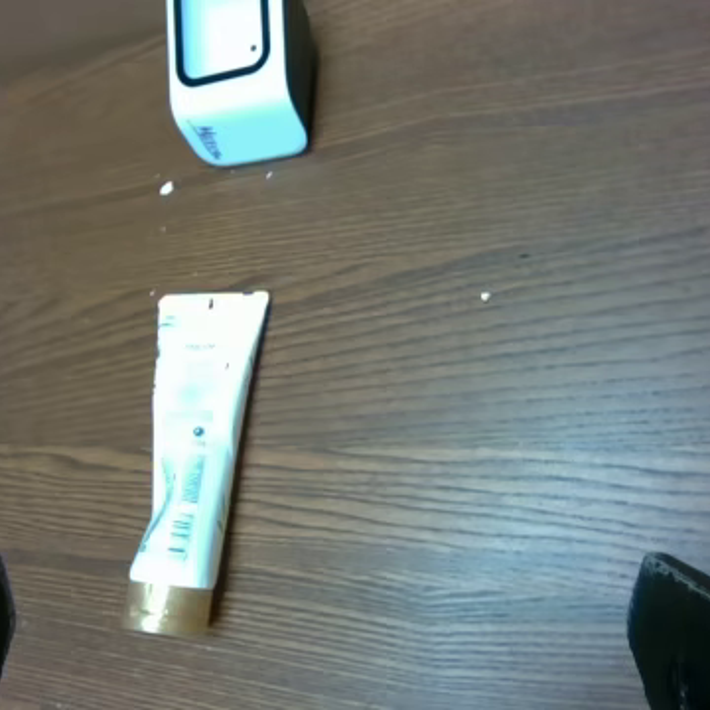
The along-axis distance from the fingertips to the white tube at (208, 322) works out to 13 inches.
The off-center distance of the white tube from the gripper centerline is 3 inches to the left.
